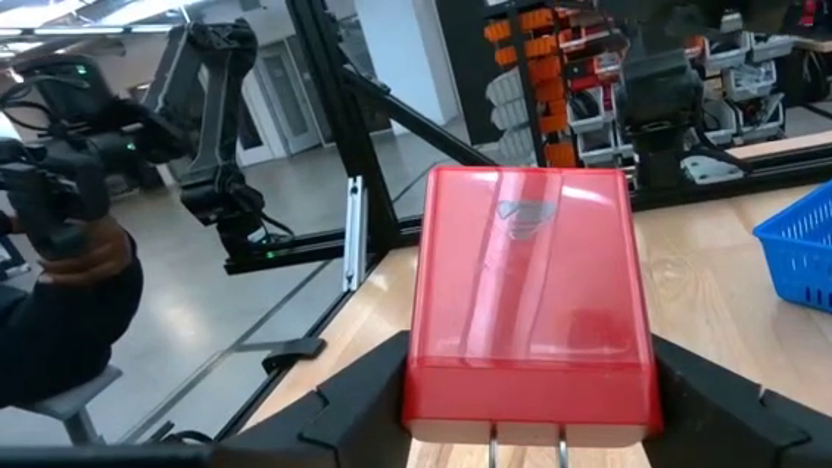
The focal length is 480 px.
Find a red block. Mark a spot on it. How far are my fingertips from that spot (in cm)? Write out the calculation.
Where the fingertips would meet: at (519, 348), depth ≈ 10.9 cm
Red block: at (532, 295), depth ≈ 9.1 cm
Ahead = object depth - fingertip depth = 9.1 - 10.9 = -1.8 cm
Right of the fingertips ≈ 0.1 cm
Down from the fingertips ≈ -1.3 cm
Total distance = √(ahead² + right² + down²) = √((-1.8)² + 0.1² + (-1.3)²) = 2.2 cm
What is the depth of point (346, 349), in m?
0.438
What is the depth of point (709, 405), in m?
0.071
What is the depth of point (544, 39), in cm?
233.9
